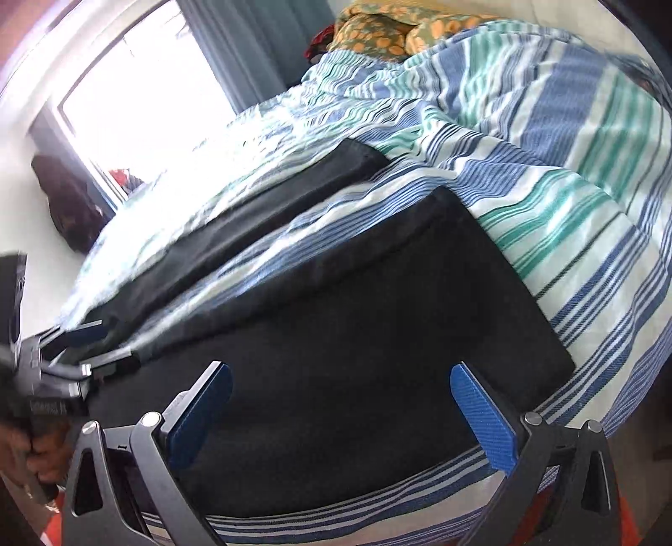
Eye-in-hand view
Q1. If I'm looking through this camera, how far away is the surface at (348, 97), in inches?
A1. 21.1 in

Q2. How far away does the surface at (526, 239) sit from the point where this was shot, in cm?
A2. 12.2 cm

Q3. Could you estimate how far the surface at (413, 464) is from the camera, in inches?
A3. 3.6 in

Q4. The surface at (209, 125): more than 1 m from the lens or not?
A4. yes

